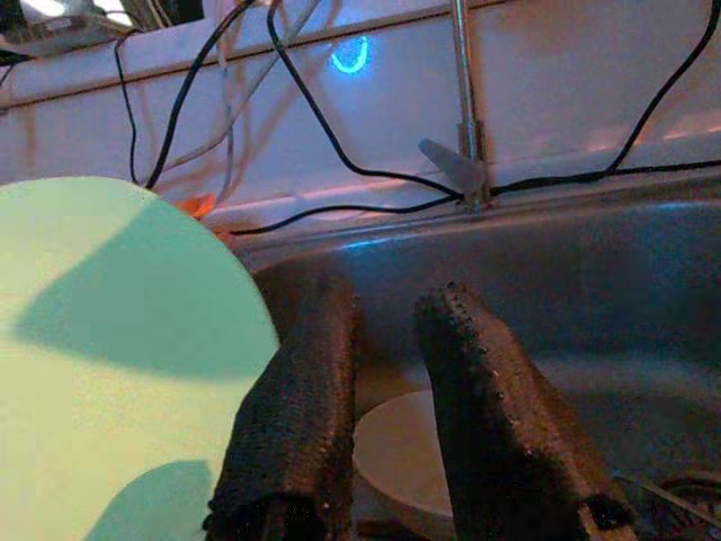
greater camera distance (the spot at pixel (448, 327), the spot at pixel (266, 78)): The spot at pixel (266, 78)
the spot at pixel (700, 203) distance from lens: 365 millimetres
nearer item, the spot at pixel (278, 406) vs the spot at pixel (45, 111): The spot at pixel (278, 406)
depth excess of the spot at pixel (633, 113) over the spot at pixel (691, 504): 129 millimetres
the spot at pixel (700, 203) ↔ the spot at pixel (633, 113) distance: 141 millimetres
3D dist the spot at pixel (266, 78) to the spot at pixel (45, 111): 274 millimetres
